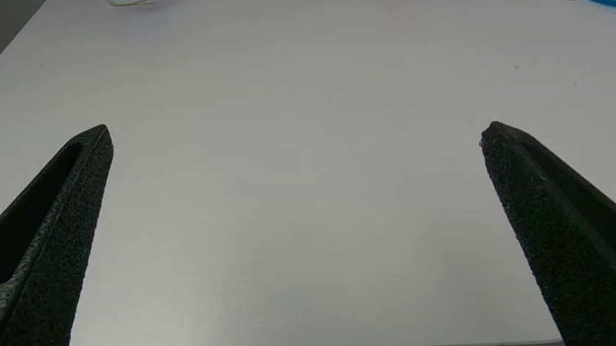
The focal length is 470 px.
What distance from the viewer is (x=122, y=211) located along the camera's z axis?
28.2 cm

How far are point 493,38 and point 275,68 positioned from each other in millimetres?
186

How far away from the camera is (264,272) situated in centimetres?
24.8

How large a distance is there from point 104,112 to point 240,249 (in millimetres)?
180

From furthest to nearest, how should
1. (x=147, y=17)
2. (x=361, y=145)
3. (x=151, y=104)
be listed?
(x=147, y=17) > (x=151, y=104) > (x=361, y=145)

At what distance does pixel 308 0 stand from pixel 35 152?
0.298 m

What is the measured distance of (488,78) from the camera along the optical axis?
363mm

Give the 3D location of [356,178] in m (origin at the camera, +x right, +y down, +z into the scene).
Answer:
(0.029, 0.003, 0.293)

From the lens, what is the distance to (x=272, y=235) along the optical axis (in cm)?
26.5

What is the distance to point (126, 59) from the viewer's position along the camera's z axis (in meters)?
0.412

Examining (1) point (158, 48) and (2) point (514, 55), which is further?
(1) point (158, 48)

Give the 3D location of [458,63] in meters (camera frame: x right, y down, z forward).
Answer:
(0.118, -0.087, 0.380)

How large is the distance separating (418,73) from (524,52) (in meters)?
0.089

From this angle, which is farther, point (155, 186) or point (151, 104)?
point (151, 104)

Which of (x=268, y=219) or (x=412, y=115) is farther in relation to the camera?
(x=412, y=115)

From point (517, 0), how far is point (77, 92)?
1.336 ft

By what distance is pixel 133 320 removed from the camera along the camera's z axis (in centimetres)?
23.1

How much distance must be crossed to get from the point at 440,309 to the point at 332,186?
0.309ft

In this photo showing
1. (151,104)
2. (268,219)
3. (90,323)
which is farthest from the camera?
(151,104)

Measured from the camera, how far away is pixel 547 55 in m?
0.382

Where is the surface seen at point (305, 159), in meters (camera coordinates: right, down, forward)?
(-0.003, -0.009, 0.308)

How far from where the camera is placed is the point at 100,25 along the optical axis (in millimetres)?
464

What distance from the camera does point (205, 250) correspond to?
0.851 ft
